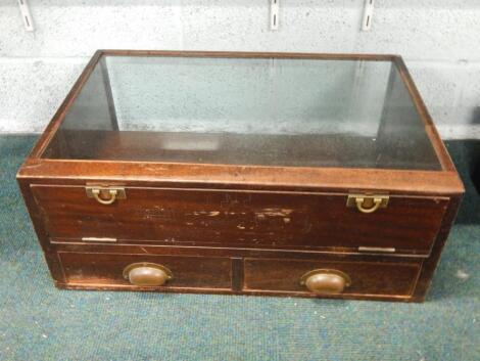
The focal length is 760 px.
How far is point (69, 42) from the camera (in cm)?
156.7
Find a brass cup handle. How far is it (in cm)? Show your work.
Position in the image: (326, 281)
Edges: (300, 280), (350, 282)
Apparent span = sqrt((350 - 300)**2 + (282 - 280)**2) = 50 px
True span ~ 8.3 cm
Distance from the camera = focal length * true span / apparent span = 760 * 8.3 / 50 = 126.2 cm
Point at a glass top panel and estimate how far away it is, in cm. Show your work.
Position in the image: (245, 115)
Edges: (67, 111), (423, 124)
Apparent span = sqrt((423 - 67)**2 + (124 - 111)**2) = 356 px
True span ~ 64.0 cm
Distance from the camera = focal length * true span / apparent span = 760 * 64.0 / 356 = 136.6 cm
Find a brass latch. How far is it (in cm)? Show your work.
Position in the image: (368, 201)
Edges: (346, 201), (387, 201)
Apparent span = 387 - 346 = 41 px
True span ~ 6.2 cm
Distance from the camera = focal length * true span / apparent span = 760 * 6.2 / 41 = 114.9 cm
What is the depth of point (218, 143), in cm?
131.4
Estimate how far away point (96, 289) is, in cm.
132.6
